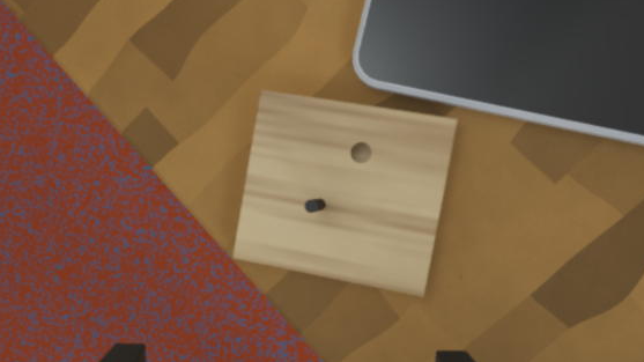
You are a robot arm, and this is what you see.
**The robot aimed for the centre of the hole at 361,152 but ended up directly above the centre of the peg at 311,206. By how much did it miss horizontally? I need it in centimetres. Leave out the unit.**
2.2

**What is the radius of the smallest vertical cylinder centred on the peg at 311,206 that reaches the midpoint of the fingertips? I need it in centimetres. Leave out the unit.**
4.2

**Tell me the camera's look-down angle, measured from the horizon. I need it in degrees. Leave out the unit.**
83

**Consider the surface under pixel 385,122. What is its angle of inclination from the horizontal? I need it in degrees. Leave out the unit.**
0

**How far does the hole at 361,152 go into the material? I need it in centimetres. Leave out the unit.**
0.6

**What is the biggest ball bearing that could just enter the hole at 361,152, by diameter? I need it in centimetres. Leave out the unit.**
0.7

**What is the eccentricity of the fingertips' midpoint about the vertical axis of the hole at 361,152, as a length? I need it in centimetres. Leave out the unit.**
6.1

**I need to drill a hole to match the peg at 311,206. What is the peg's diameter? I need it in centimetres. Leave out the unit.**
0.4

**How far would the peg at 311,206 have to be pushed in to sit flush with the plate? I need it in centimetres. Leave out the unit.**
2.0

